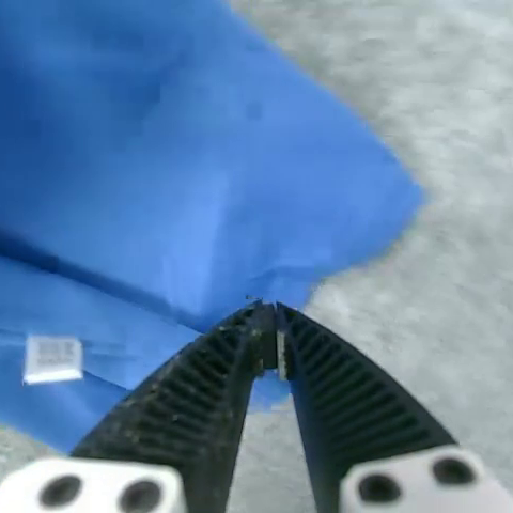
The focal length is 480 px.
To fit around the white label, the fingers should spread 0.8 inches.
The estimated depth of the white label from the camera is 7.4 inches.
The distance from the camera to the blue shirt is 6.9 inches.
